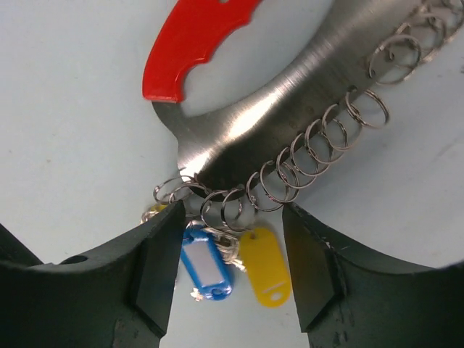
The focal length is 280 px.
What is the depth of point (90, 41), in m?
0.14
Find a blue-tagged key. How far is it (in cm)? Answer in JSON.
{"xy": [200, 255], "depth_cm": 16.1}
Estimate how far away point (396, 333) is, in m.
0.05
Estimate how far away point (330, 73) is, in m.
0.13
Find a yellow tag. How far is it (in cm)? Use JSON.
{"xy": [262, 257], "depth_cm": 15.5}
